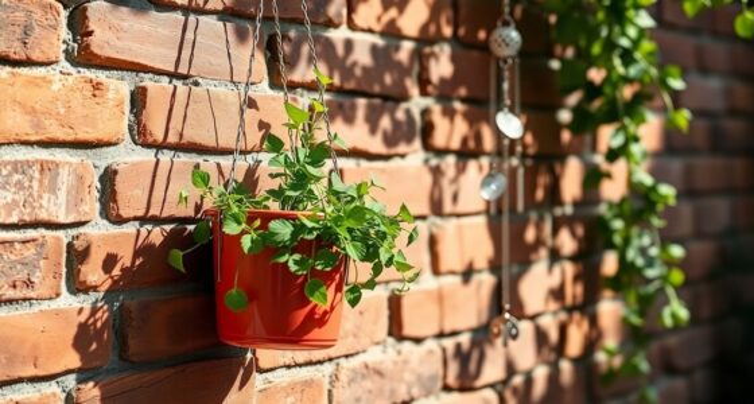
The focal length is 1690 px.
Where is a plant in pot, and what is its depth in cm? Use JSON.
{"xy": [295, 240], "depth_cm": 186.7}
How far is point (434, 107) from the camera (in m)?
2.375
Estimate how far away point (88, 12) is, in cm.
190.3
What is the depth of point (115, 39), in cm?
192.7
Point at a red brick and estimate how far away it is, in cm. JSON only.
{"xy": [166, 187], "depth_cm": 198.4}
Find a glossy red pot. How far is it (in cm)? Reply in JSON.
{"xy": [272, 294], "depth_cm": 189.6}
